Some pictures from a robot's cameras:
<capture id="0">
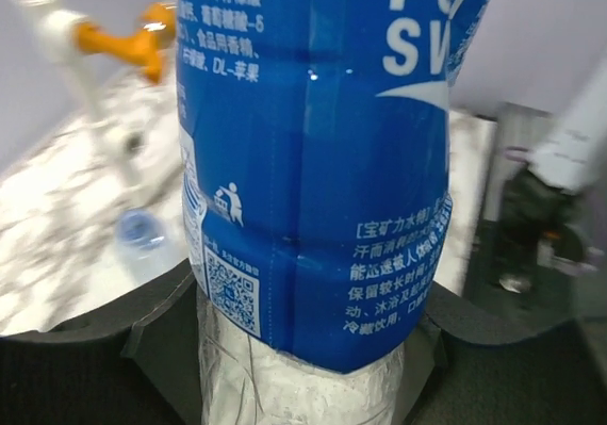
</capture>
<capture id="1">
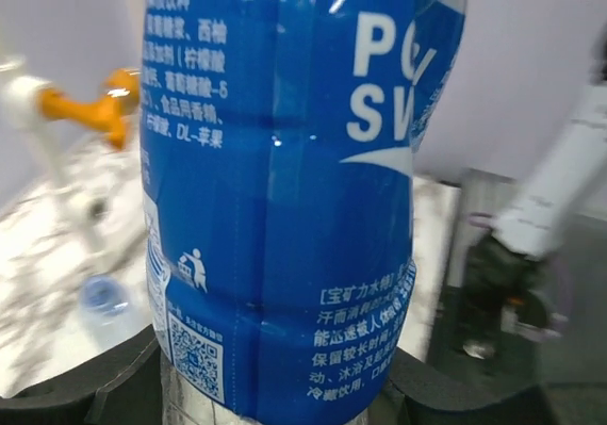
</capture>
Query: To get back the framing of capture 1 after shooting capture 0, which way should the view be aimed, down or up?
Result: Up
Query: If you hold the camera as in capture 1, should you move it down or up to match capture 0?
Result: Down
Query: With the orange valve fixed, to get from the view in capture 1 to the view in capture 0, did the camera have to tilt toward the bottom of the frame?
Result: Yes
